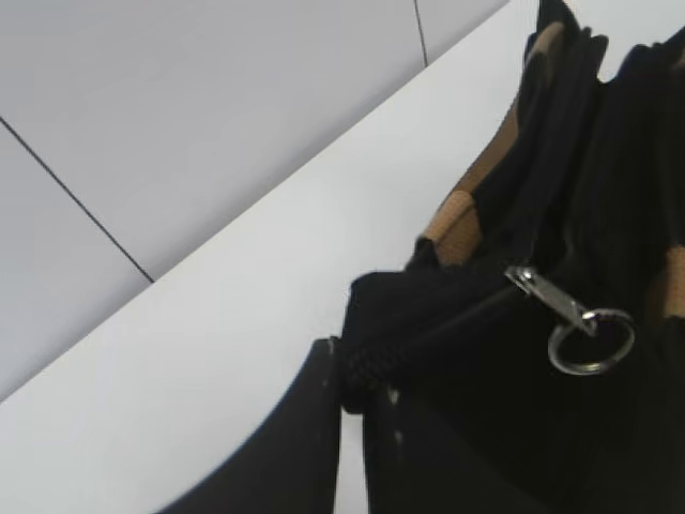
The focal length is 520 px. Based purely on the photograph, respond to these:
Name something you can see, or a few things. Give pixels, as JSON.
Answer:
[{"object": "ring", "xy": [592, 343]}]

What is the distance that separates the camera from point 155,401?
0.345 metres

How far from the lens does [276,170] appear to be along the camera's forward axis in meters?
0.510

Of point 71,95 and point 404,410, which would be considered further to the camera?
point 71,95

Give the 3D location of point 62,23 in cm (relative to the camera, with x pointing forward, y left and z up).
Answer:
(33.8, 18.0, 14.0)

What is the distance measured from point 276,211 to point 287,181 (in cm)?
3.3

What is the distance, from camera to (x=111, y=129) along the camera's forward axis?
1.300 ft

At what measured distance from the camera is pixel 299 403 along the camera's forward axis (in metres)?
0.089

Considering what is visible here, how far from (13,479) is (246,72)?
34.1 cm

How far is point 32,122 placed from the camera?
1.166ft

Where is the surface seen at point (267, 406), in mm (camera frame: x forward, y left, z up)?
(325, 48, -101)

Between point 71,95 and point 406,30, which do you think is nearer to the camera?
point 71,95

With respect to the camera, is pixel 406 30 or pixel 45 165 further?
pixel 406 30

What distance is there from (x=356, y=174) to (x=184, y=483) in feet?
0.842

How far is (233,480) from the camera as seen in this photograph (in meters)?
0.068

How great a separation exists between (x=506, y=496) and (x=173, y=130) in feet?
1.373

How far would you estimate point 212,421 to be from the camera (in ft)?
1.074

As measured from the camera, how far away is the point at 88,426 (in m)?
0.345
